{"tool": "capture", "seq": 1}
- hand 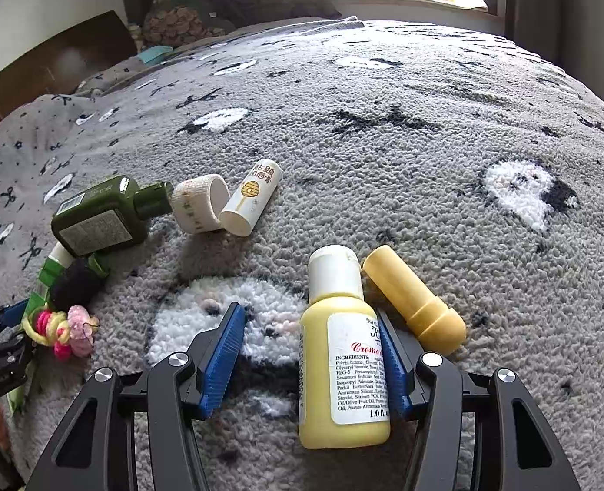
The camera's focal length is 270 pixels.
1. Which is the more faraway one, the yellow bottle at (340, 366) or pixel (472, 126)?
pixel (472, 126)
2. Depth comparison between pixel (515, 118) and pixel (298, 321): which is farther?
pixel (515, 118)
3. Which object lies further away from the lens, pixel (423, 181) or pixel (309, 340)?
pixel (423, 181)
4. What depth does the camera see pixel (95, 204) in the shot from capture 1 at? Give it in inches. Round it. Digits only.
5
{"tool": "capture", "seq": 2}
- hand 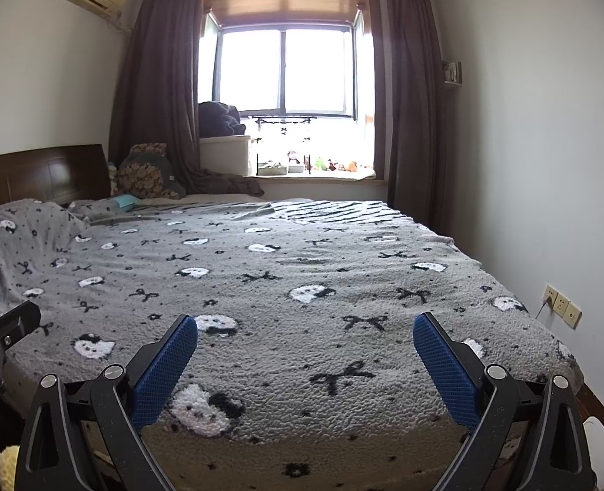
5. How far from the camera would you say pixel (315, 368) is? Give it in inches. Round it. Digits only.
14
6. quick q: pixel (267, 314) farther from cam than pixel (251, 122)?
no
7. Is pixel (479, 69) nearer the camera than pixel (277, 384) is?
no
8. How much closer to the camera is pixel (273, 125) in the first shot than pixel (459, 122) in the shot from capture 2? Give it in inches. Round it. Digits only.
52
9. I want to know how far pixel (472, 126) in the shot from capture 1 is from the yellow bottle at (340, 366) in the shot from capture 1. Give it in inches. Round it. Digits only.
9
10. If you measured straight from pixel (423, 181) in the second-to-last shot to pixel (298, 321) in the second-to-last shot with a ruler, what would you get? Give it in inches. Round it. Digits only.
5
